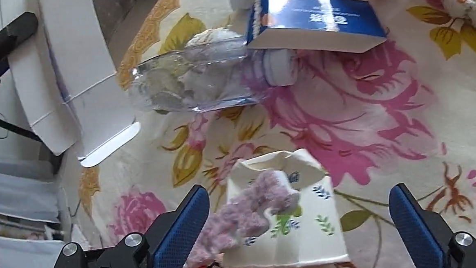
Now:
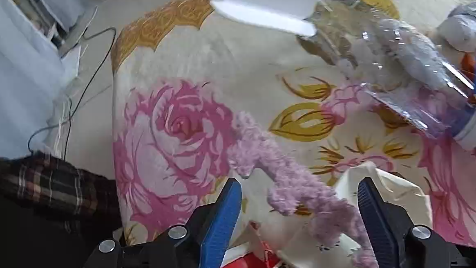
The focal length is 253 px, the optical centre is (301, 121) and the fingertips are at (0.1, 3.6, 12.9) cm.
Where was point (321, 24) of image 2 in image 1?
[157, 91]
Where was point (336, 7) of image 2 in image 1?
[148, 77]
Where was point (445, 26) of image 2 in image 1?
[231, 2]
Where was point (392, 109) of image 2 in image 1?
[223, 108]
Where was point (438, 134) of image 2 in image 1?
[267, 92]
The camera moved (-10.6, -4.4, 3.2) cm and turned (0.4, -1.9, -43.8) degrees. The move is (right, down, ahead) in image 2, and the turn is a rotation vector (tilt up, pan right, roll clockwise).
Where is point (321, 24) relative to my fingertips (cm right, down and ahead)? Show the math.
In image 1: (157, 91)
Lens distortion: too large to triangulate
Estimated depth ≈ 21.1 cm
Right of the camera ≈ 1.8 cm
Down from the camera ≈ -8.5 cm
Offset = (right, down, depth) − fingertips = (1.8, -8.5, 21.1) − (0.1, 3.6, 12.9) = (1.7, -12.1, 8.2) cm
If I closed now, would that point be between the fingertips? no
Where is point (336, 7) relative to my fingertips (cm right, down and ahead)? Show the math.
In image 1: (148, 77)
Lens distortion: too large to triangulate
Estimated depth ≈ 19.4 cm
Right of the camera ≈ 2.9 cm
Down from the camera ≈ -9.5 cm
Offset = (right, down, depth) − fingertips = (2.9, -9.5, 19.4) − (0.1, 3.6, 12.9) = (2.8, -13.1, 6.5) cm
If I closed now, would that point be between the fingertips? no
